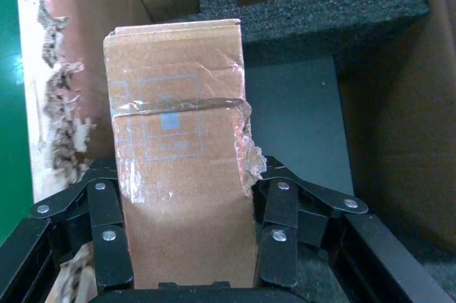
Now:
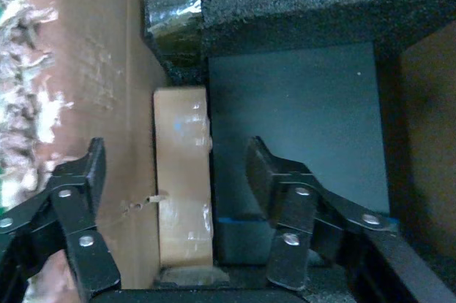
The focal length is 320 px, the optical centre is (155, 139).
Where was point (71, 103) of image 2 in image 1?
[95, 124]
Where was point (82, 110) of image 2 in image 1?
[102, 127]
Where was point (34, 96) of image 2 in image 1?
[72, 122]
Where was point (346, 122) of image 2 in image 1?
[314, 124]
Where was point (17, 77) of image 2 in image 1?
[61, 110]
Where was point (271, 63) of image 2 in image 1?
[250, 79]
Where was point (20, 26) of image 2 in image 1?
[61, 77]
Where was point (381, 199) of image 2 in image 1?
[347, 186]
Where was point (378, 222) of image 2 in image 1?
on the gripper
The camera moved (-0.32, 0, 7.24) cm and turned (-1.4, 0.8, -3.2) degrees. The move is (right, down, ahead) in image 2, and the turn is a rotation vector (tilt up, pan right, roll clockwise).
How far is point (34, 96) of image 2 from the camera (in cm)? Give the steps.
In image 1: (72, 122)
Lens distortion: small
Corrected for the turn = (72, 122) rotated by (1.4, -0.8, 3.2) degrees = (68, 109)
Disparity in x = 68 - 34 = 34 px
Pixels from centre = 68 - 155 = -87 px
Depth = (focal length * move right - pixels from centre * move ahead) / disparity = (320 * (-0.32) - (-87) * 7.24) / 34 = (-102.4 - (-629.88)) / 34 = 527.48 / 34 = 15.5 cm
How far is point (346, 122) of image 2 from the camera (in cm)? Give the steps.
In image 1: (314, 124)
Lens distortion: small
Corrected for the turn = (314, 124) rotated by (1.4, -0.8, 3.2) degrees = (309, 125)
Disparity in x = 309 - 346 = -37 px
Pixels from centre = 309 - 155 = 154 px
Depth = (focal length * move right - pixels from centre * move ahead) / disparity = (320 * (-0.32) - 154 * 7.24) / (-37) = (-102.4 - 1114.96) / (-37) = -1217.36 / (-37) = 32.9 cm
